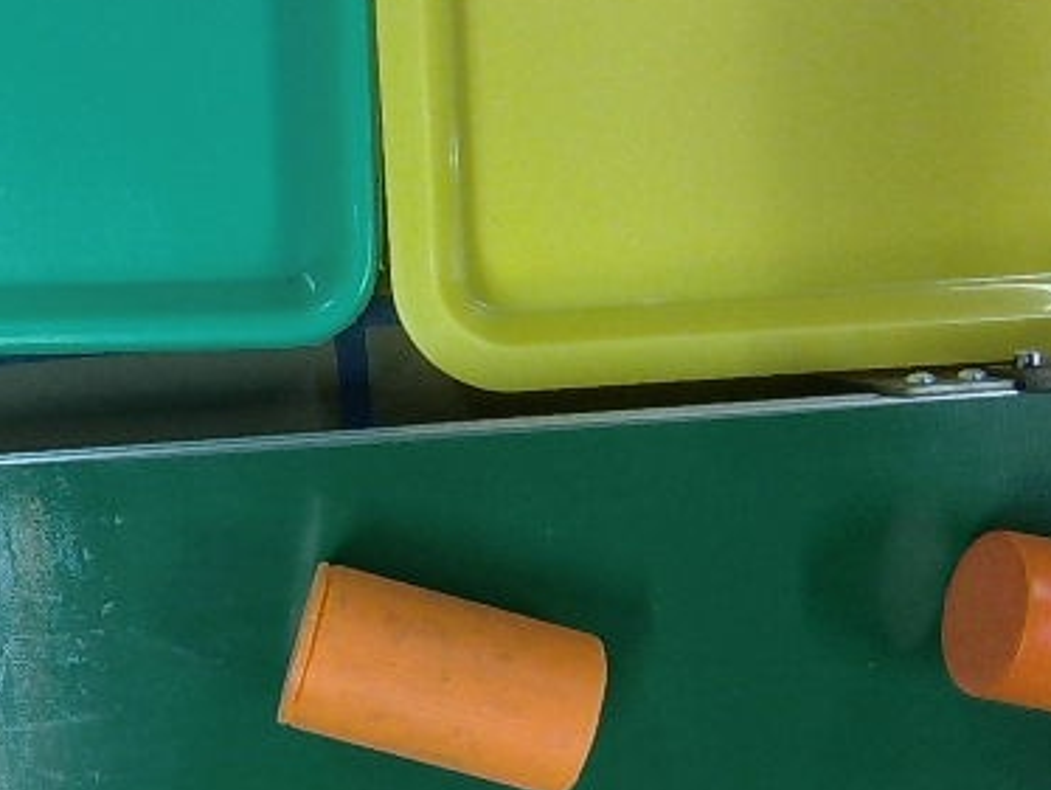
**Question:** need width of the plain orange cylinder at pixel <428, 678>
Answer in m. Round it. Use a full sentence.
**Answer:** A grasp on the plain orange cylinder at pixel <428, 678> requires a jaw opening of about 0.05 m.

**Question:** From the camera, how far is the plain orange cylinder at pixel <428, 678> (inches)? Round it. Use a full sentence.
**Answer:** The range from the camera to the plain orange cylinder at pixel <428, 678> is 14 in.

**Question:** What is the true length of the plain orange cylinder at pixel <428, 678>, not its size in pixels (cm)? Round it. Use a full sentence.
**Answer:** From one end to the other, the plain orange cylinder at pixel <428, 678> is roughly 8 cm.

